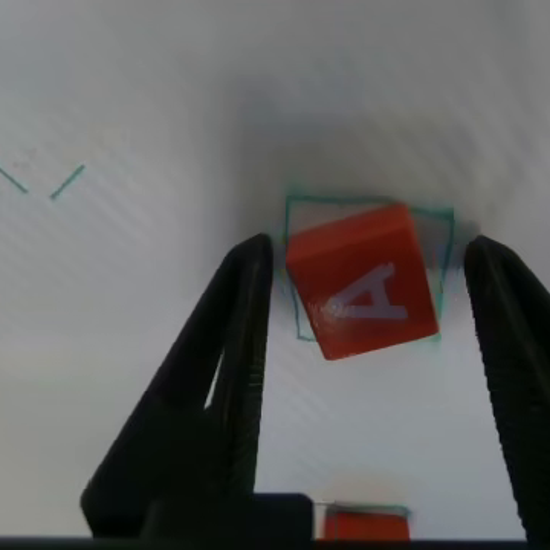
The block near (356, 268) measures 3 centimeters across.
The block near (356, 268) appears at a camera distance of 11 centimeters.
